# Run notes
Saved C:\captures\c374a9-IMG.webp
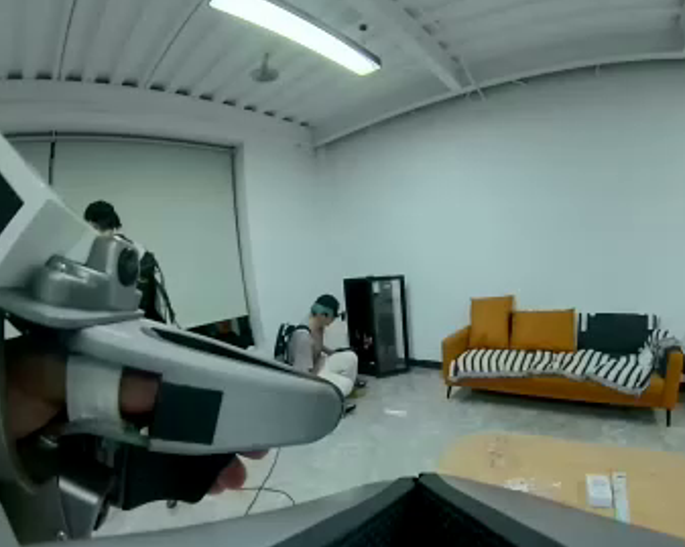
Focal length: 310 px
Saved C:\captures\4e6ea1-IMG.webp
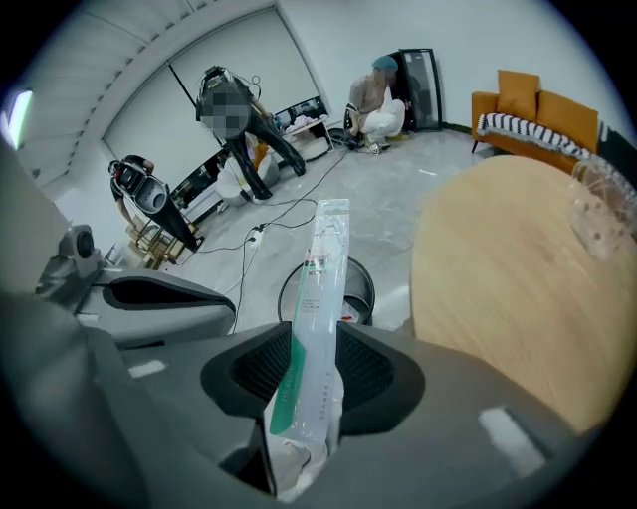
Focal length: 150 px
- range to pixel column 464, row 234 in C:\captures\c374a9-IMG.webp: 2.73 metres
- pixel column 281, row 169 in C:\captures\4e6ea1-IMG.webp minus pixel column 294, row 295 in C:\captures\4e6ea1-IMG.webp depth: 1.74 metres
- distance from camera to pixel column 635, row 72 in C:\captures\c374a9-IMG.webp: 1.61 metres
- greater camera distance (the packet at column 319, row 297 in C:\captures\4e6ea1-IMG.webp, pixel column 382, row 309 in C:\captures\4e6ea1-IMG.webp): pixel column 382, row 309 in C:\captures\4e6ea1-IMG.webp
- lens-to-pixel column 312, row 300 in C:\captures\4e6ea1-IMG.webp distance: 0.12 metres
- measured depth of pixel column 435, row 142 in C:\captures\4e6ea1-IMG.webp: 1.10 metres
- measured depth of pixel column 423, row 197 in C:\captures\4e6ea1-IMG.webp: 0.74 metres
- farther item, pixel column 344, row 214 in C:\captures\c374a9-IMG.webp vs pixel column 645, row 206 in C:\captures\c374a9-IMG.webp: pixel column 344, row 214 in C:\captures\c374a9-IMG.webp
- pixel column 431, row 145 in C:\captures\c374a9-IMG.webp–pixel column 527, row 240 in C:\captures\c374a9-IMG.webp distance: 1.34 metres
